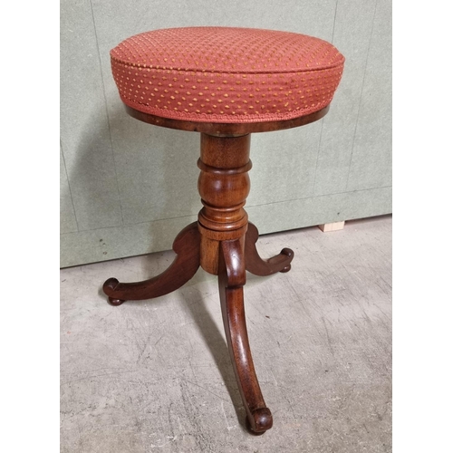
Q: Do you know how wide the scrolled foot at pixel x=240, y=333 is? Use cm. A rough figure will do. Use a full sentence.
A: For the scrolled foot at pixel x=240, y=333, the width is 4 cm.
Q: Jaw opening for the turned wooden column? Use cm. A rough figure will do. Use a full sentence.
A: From the image, the width of the turned wooden column is estimated at 7 cm.
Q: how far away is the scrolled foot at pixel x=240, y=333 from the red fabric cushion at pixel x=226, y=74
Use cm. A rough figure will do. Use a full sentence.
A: The scrolled foot at pixel x=240, y=333 lies at a distance from the red fabric cushion at pixel x=226, y=74 of about 44 cm.
